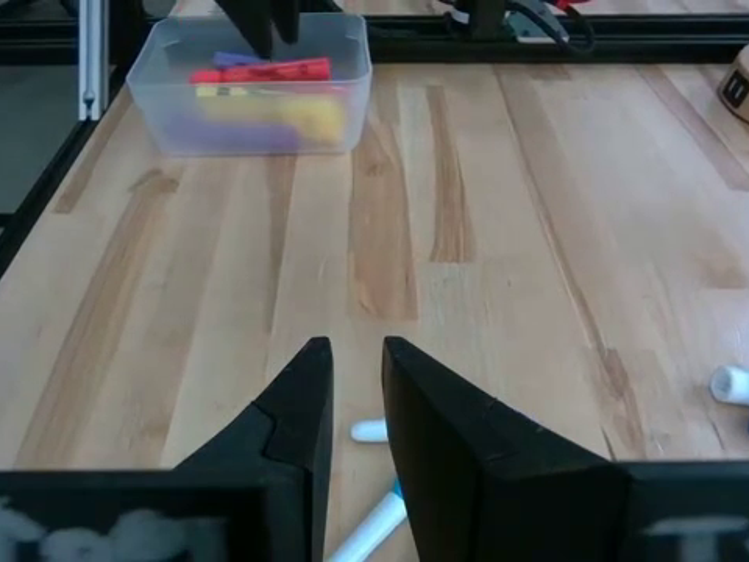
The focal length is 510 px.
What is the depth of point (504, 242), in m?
0.34
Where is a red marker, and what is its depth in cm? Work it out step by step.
Location: (311, 69)
Endpoints: (194, 73), (329, 69)
Span in the image = sqrt((329 - 194)^2 + (73 - 69)^2) = 135 px
True span: about 12.3 cm
Distance = focal length * true span / span in the image = 510 * 12.3 / 135 = 46.5 cm
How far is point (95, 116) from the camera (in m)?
0.47
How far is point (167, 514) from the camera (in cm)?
3.6
